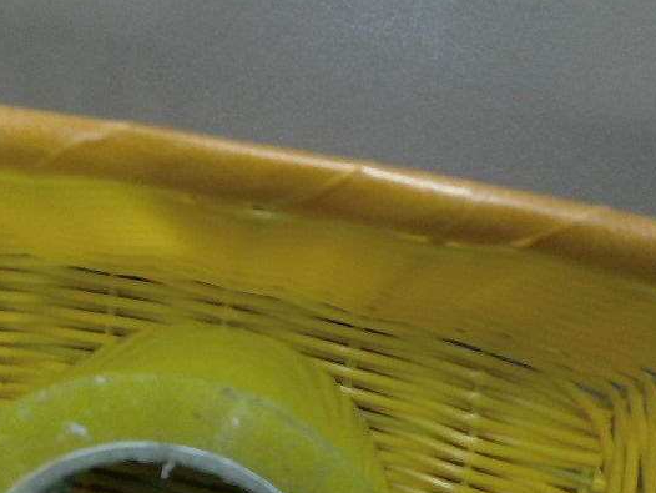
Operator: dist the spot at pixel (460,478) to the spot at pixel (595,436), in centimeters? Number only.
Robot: 4
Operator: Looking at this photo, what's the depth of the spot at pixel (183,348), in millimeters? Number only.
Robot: 122
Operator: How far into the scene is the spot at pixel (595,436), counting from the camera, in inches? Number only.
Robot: 7
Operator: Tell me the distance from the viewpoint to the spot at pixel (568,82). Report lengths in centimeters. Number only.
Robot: 17
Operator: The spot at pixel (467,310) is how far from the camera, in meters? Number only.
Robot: 0.15
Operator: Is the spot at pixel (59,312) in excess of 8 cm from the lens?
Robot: Yep.
